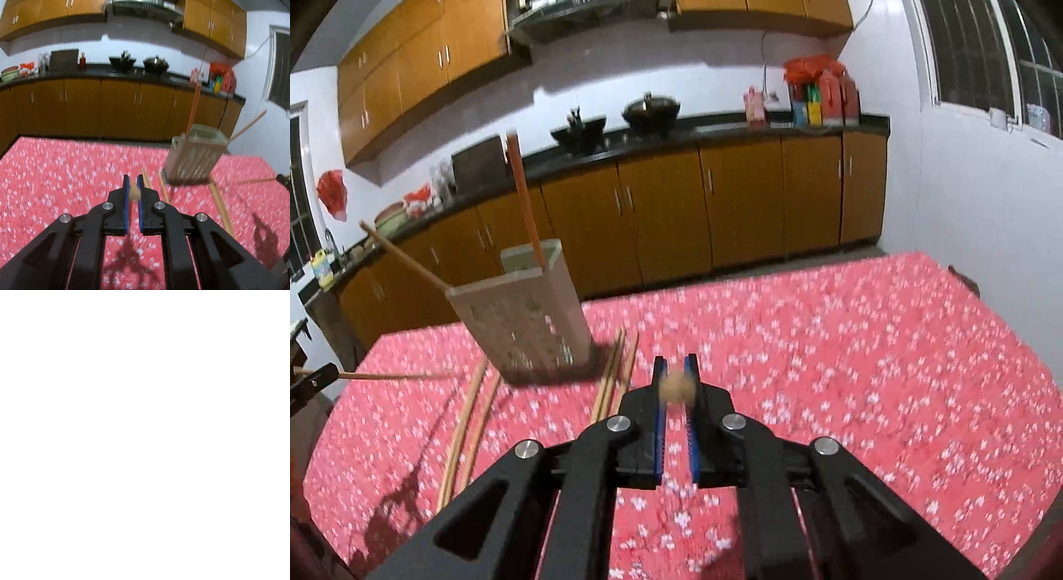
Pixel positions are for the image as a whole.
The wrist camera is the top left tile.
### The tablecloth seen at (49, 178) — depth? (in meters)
Around 0.265 m.

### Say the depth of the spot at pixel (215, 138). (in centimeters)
Around 32.2 cm.

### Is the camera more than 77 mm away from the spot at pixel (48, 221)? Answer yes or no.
Yes.

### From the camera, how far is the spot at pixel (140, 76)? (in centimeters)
Around 123.6 cm.

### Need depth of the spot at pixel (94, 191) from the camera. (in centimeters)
Around 27.6 cm.

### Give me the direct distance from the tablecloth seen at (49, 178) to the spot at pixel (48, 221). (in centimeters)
Around 11.8 cm.

